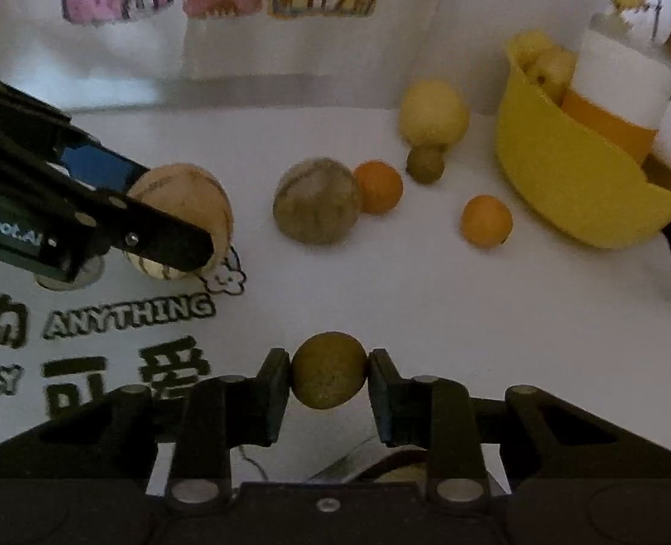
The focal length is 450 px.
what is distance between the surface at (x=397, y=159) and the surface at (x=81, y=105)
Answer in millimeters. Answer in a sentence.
The vector from the surface at (x=397, y=159) to the surface at (x=81, y=105) has a length of 241 millimeters.
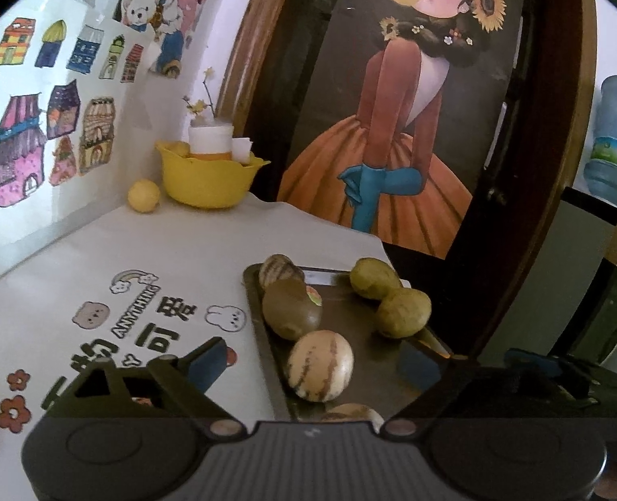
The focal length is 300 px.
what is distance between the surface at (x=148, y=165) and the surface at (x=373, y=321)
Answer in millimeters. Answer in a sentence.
The vector from the surface at (x=148, y=165) to the surface at (x=373, y=321) has a length of 480 millimeters.
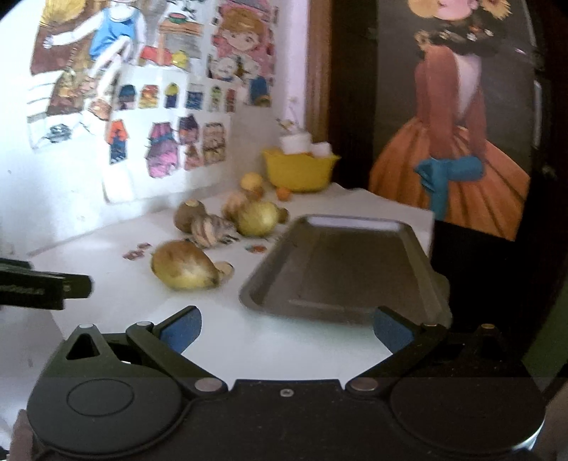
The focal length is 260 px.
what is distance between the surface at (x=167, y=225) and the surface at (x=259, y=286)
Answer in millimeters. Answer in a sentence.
The vector from the surface at (x=167, y=225) to the surface at (x=259, y=286) has a length of 262 millimeters.
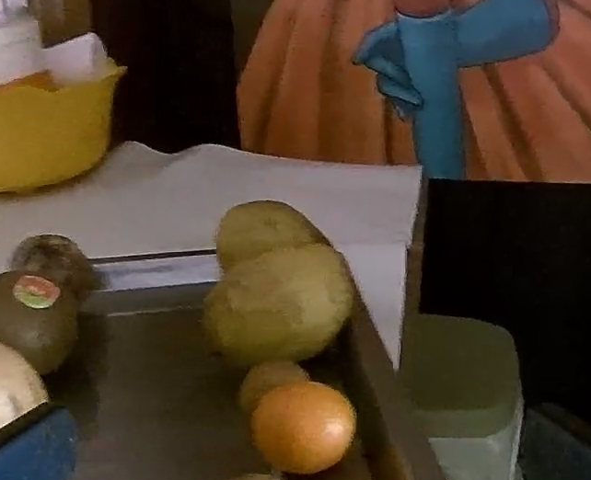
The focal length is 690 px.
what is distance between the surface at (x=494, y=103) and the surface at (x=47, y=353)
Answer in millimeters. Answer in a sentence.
The vector from the surface at (x=494, y=103) to the surface at (x=47, y=353) has a length of 706 millimeters.
